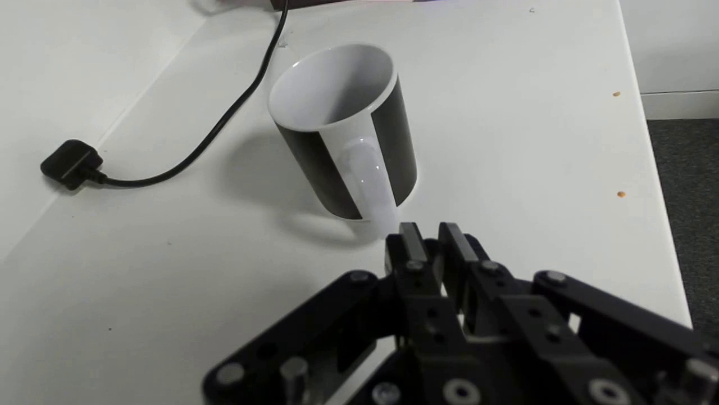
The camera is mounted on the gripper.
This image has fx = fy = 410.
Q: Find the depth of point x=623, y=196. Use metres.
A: About 0.27 m.
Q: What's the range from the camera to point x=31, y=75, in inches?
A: 17 in, roughly.
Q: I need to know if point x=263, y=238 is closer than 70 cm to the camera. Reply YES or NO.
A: YES
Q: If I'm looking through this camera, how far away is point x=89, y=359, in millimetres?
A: Its depth is about 302 mm.
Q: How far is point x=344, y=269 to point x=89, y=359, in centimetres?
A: That's roughly 20 cm.
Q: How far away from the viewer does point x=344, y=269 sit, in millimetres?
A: 291 mm.
